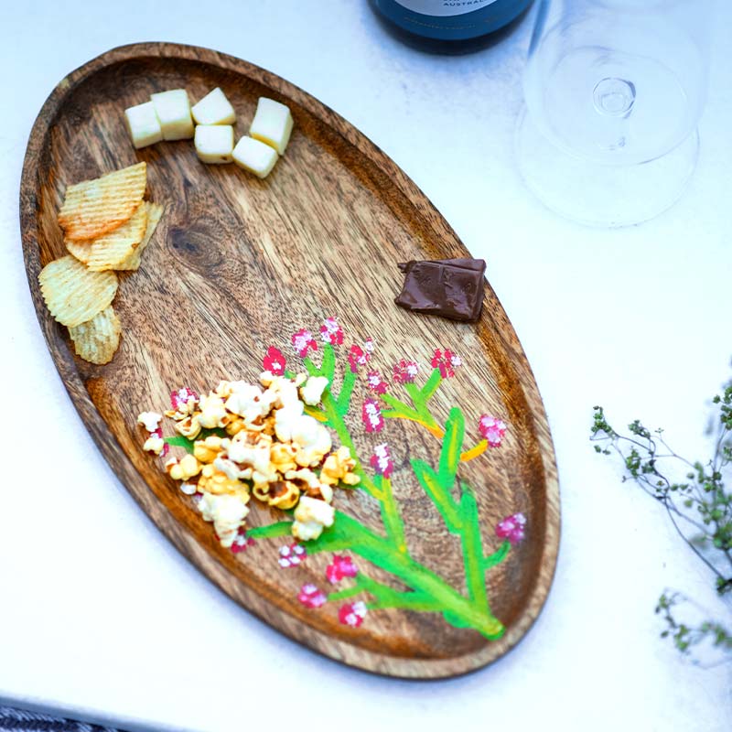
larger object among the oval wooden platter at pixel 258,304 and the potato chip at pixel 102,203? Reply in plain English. The oval wooden platter is the bigger object.
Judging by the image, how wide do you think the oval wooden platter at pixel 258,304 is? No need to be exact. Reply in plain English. It's about 20 centimeters across.
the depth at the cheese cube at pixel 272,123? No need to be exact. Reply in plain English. It's roughly 71 centimeters from the lens.
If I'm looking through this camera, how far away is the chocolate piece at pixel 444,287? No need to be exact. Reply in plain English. It's about 69 centimeters away.
